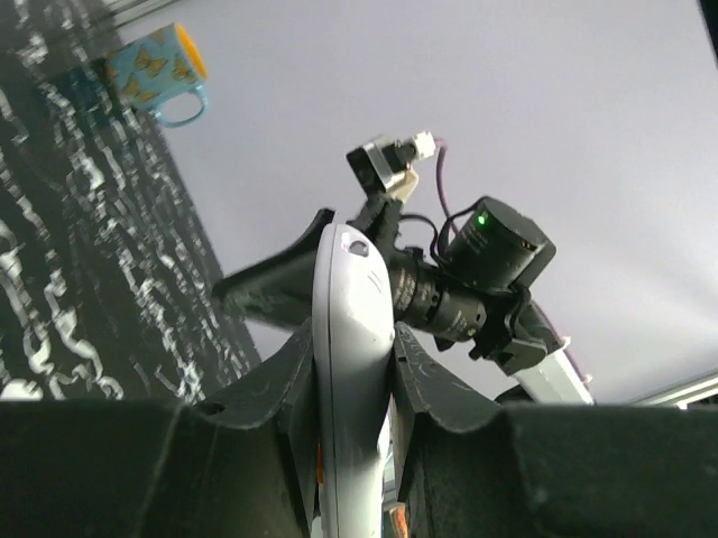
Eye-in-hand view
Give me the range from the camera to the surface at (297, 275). The surface at (297, 275) has a depth from the camera of 27.2 centimeters.
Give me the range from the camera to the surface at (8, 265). The surface at (8, 265) has a depth from the camera of 32.6 centimeters.
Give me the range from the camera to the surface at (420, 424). The surface at (420, 424) has a depth from the camera of 7.1 centimeters.
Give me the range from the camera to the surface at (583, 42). The surface at (583, 42) has a depth from the camera of 76.0 centimeters.
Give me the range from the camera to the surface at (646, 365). The surface at (646, 365) has a depth from the camera of 83.6 centimeters.
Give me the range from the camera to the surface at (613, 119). The surface at (613, 119) has a depth from the camera of 77.5 centimeters.
